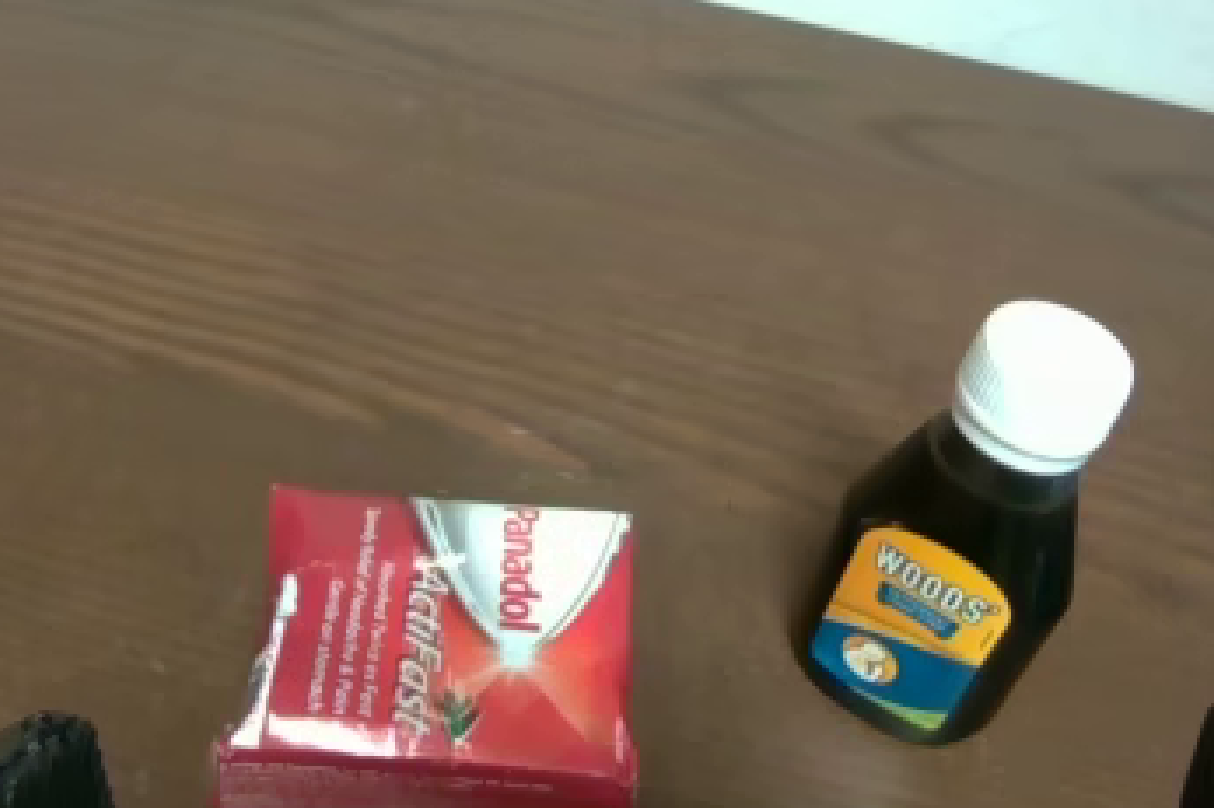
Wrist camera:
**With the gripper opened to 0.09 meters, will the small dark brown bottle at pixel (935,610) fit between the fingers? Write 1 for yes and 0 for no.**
1

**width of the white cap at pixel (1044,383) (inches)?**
roughly 1.2 inches

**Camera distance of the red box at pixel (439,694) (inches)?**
I'd estimate 9.2 inches.

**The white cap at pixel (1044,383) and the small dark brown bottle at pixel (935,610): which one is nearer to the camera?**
the white cap

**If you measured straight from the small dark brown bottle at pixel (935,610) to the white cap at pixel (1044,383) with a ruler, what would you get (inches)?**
I get 2.4 inches.

